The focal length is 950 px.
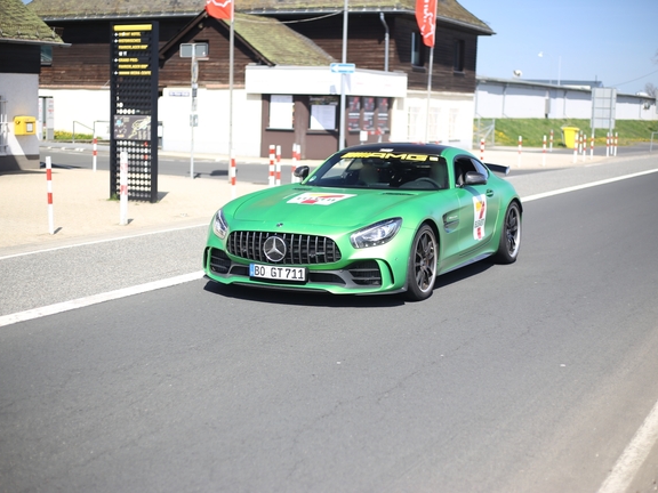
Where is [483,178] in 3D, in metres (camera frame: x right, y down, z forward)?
(1.56, -0.68, 9.54)

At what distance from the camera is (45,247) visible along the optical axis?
12.0m

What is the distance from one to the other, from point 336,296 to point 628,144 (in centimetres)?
6667

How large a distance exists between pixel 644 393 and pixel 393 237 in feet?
8.96

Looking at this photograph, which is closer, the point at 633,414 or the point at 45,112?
the point at 633,414

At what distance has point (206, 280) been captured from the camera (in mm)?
9544

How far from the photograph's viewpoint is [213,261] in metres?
8.54

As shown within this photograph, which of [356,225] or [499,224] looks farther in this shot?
[499,224]

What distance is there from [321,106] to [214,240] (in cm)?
2928

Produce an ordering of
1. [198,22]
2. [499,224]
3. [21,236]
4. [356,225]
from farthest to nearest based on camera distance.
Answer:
[198,22] → [21,236] → [499,224] → [356,225]

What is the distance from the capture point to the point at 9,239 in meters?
12.8

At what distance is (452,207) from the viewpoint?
9.10 meters

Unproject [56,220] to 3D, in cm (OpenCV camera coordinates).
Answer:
(-431, -41, 1503)

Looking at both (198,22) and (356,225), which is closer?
(356,225)

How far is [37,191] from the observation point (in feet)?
66.6

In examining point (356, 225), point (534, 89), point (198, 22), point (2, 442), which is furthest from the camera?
point (534, 89)

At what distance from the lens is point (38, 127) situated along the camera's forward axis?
2697 centimetres

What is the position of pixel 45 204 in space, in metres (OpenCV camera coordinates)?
(-5.23, -0.77, 17.50)

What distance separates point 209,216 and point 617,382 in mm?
10971

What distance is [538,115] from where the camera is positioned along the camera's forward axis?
74753mm

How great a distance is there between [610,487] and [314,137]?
33563mm

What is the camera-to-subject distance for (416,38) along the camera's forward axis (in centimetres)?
4452

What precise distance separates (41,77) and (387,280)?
1799 inches
